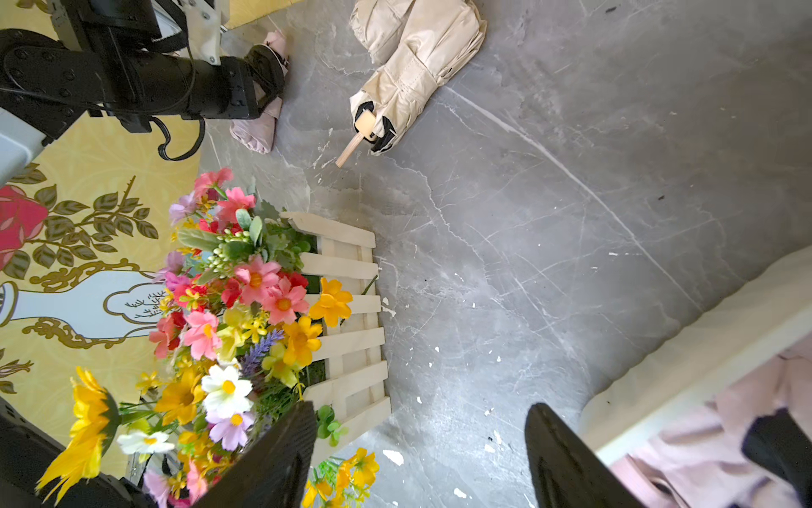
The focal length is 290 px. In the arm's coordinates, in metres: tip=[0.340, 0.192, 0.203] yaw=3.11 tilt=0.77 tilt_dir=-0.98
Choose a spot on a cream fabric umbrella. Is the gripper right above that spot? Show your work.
Cream fabric umbrella: pixel (444, 28)
Where the gripper would land: (522, 343)
Error right in the image ≈ -0.051 m
Error up in the image ≈ 0.283 m
Image right, in the arm's axes = (cos(yaw), sin(yaw)) = (cos(3.11), sin(3.11)) = (-1.000, 0.032)
Image up, in the arm's axes = (-sin(yaw), cos(yaw)) = (-0.032, -1.000)
Move = error right × image right + error up × image up = -0.051 × (-1.000, 0.032) + 0.283 × (-0.032, -1.000) = (0.042, -0.285) m
Goal = tip + move = (0.340, 0.192) + (0.042, -0.285) = (0.382, -0.093) m
Length of the move = √(0.042² + (-0.285)²) = 0.288 m
Lined up (within 0.02 m)? 0.288 ≥ 0.02, so no
